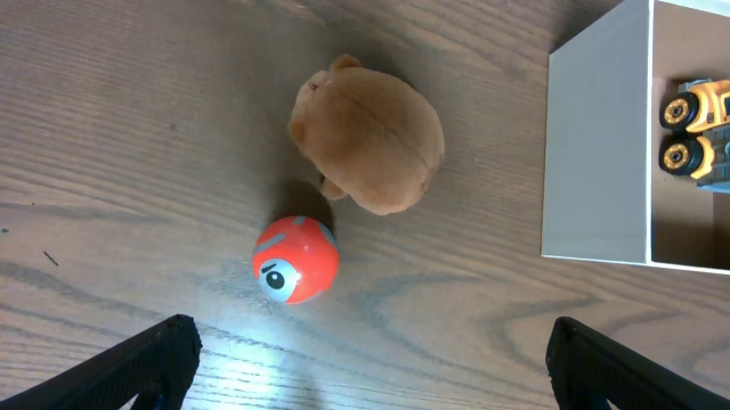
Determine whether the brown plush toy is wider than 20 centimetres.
No
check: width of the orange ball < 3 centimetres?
No
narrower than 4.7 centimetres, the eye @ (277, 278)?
Yes
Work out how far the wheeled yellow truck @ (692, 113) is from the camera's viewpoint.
Its depth is about 32.0 centimetres.
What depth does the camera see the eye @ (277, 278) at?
22.9 centimetres, roughly.
